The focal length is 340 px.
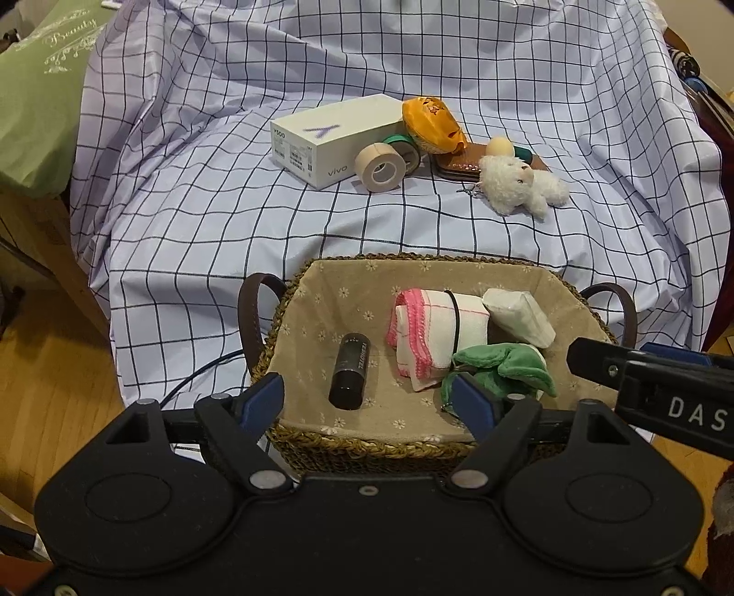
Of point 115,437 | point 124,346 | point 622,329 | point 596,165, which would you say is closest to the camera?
point 115,437

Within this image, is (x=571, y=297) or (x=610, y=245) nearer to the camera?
(x=571, y=297)

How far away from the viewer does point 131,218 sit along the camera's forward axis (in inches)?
12.50

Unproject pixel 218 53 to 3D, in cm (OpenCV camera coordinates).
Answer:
(-25.9, -41.6, 42.7)

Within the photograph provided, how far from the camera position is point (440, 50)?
1.503 ft

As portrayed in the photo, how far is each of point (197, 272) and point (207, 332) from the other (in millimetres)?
64

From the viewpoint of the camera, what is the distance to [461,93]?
20.31 inches

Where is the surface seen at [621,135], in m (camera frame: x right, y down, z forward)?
(0.394, -0.257, 0.382)

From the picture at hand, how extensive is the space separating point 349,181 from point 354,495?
1.128 feet

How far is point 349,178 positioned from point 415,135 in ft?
0.288

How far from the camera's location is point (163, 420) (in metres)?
0.081

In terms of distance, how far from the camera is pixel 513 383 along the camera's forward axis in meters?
0.220

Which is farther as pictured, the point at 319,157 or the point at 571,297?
the point at 319,157

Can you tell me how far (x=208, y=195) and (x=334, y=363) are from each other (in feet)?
0.764

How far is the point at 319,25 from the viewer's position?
0.425 metres

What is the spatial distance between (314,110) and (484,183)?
0.706 ft

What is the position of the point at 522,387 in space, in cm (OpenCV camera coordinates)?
(10.8, 6.3, 22.0)

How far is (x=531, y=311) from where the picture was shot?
9.86 inches

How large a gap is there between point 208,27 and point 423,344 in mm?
594

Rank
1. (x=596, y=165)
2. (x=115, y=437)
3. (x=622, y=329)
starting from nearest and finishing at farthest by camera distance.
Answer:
(x=115, y=437) → (x=622, y=329) → (x=596, y=165)

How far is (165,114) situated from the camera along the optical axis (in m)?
0.377

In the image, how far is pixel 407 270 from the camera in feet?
0.961

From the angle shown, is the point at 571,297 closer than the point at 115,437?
No
